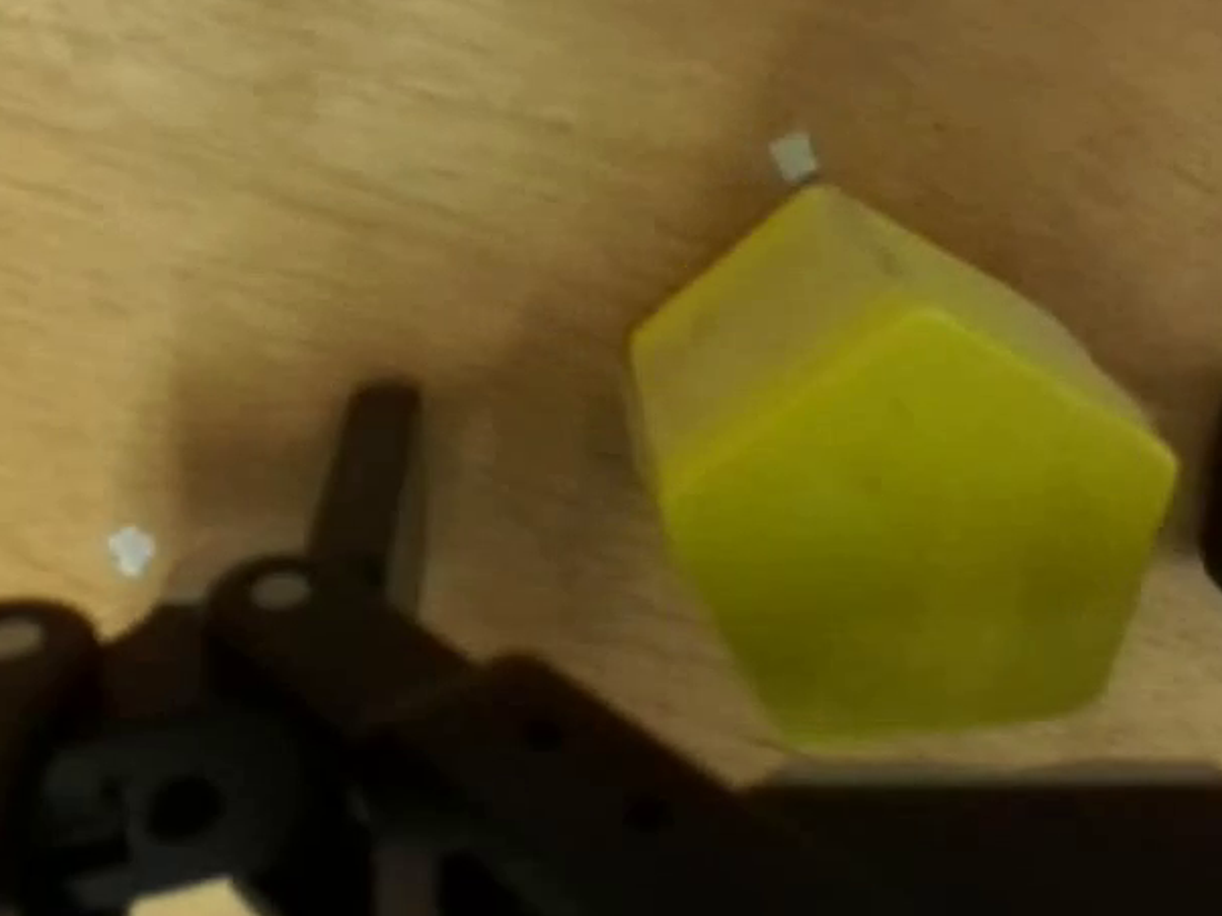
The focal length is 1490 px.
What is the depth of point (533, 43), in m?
0.15
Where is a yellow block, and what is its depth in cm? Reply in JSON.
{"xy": [912, 475], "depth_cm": 11.8}
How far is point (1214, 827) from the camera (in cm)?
9.3
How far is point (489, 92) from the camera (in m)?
0.15
